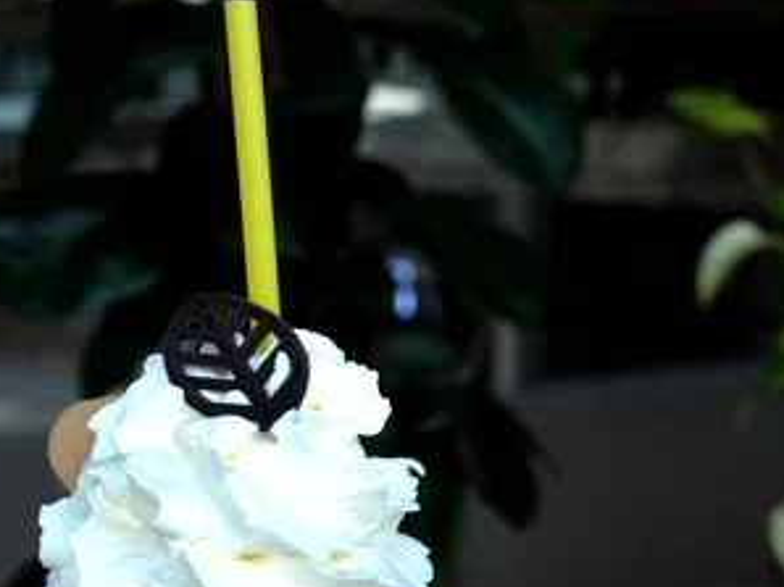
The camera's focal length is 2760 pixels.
Q: From this vantage point, how far off is the whipped cream topping? [inches] Answer in a sentence.
A: From where the picture was taken, the whipped cream topping is about 25.2 in away.
Q: For this image, determine the depth of the yellow drinking straw. [inches] Answer in a sentence.
A: Measured from the camera, the yellow drinking straw is 25.5 in away.
Q: Quick check: how far is the yellow drinking straw at [253, 151] from the whipped cream topping at [240, 522]? [inches] Answer in a sentence.
A: The distance separating the yellow drinking straw at [253, 151] and the whipped cream topping at [240, 522] is roughly 3.5 in.
Q: What's the z-distance of the surface at [135, 522] from the camera? [inches] Answer in a sentence.
A: The photo places the surface at [135, 522] at a depth of 25.7 in.
Q: How far back from the lens is the surface at [314, 480]? [inches] Answer in a sentence.
A: The z-distance from the camera to the surface at [314, 480] is 25.3 in.
